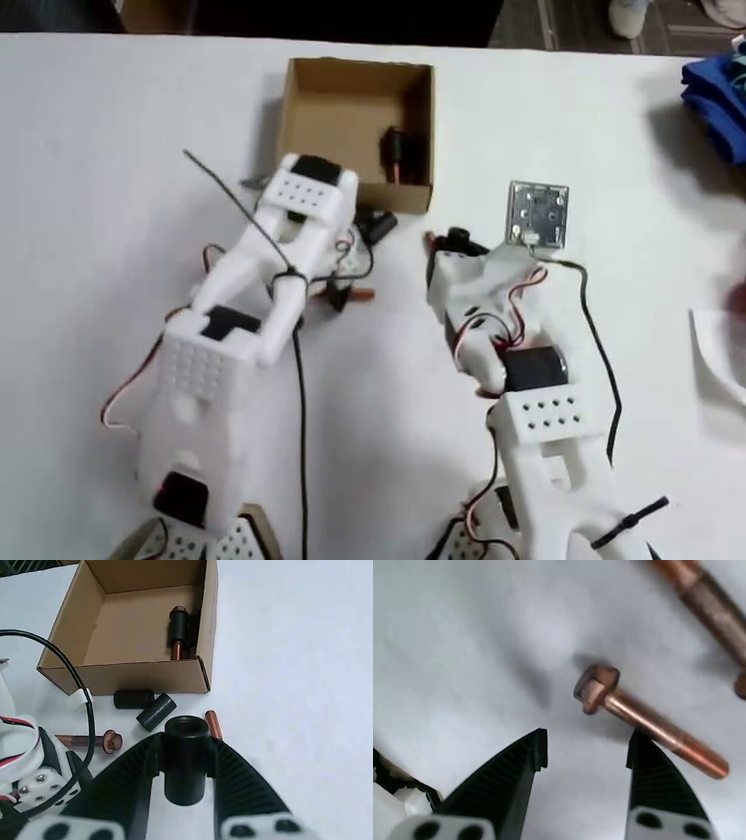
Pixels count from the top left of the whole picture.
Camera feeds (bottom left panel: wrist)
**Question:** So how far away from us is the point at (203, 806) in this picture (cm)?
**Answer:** 20.8 cm, roughly.

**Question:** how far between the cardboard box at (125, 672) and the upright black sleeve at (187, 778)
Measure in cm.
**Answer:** That's roughly 13.8 cm.

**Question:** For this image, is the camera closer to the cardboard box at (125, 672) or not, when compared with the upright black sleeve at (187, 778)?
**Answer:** no

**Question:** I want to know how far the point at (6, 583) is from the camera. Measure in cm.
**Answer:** Somewhere near 44.8 cm.

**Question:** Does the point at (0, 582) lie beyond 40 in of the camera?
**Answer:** no

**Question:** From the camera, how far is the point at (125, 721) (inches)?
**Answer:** Close to 10.3 in.

